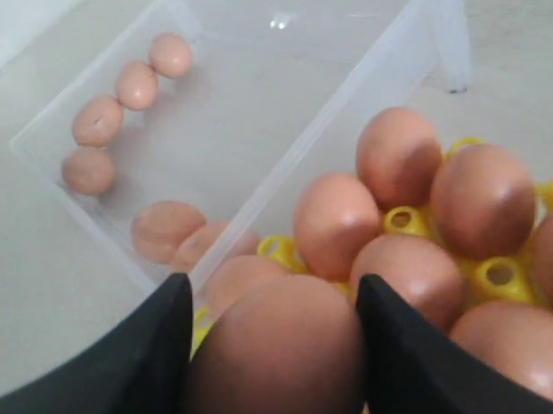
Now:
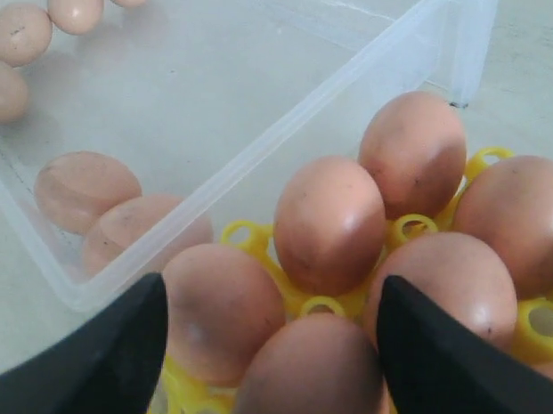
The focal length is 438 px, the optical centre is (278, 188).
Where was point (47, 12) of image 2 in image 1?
[117, 98]
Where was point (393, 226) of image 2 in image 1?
[384, 219]
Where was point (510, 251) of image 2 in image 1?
[467, 222]
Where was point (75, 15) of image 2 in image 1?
[137, 95]
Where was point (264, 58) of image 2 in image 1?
[289, 94]
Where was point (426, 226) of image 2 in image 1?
[410, 215]
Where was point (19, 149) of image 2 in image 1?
[114, 209]
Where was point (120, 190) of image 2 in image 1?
[189, 228]
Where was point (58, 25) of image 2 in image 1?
[126, 106]
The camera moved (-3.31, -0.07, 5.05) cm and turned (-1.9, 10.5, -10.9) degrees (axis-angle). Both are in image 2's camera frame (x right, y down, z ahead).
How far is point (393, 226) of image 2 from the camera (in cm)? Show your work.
Same point in image 1: (384, 219)
Lens distortion: small
Without the rotation = (384, 219) rotated by (1.9, -10.5, 10.9) degrees = (296, 215)
Shift in x = 296 - 393 = -97 px
Pixels from centre = 296 - 278 = 18 px
Depth = (focal length * move right - pixels from centre * move ahead) / shift = (438 * (-3.31) - 18 * 5.05) / (-97) = (-1449.78 - 90.9) / (-97) = -1540.68 / (-97) = 15.9 cm
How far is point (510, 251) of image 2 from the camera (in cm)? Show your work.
Same point in image 1: (467, 222)
Lens distortion: small
Without the rotation = (467, 222) rotated by (1.9, -10.5, 10.9) degrees = (370, 232)
Shift in x = 370 - 510 = -140 px
Pixels from centre = 370 - 278 = 92 px
Depth = (focal length * move right - pixels from centre * move ahead) / shift = (438 * (-3.31) - 92 * 5.05) / (-140) = (-1449.78 - 464.6) / (-140) = -1914.38 / (-140) = 13.7 cm
